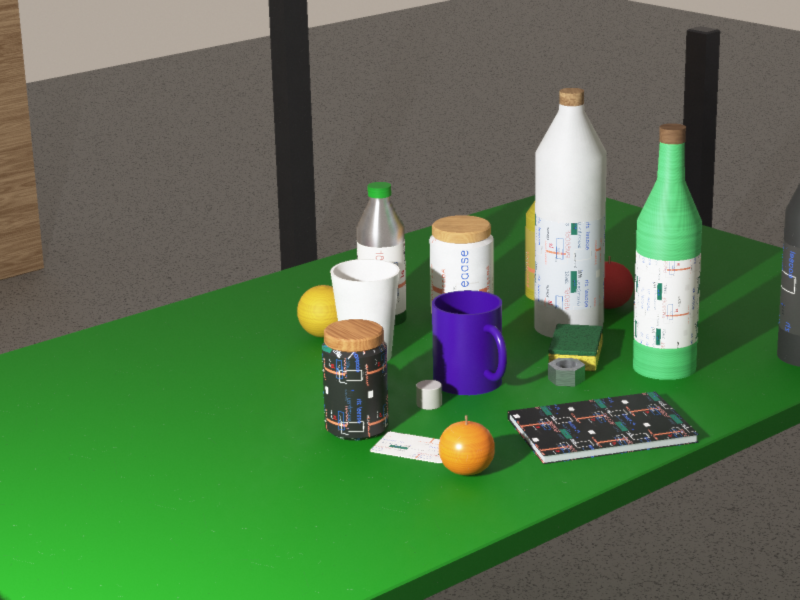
[request] Measure the width of the bottle at (569, 219) from the image.
[reply] 0.3 feet
[request] What does the mug at (468, 342) measure lengthwise?
[reply] 0.4 feet
[request] Estimate the physical length of the bottle at (569, 219) from the picture.
[reply] 1.0 feet
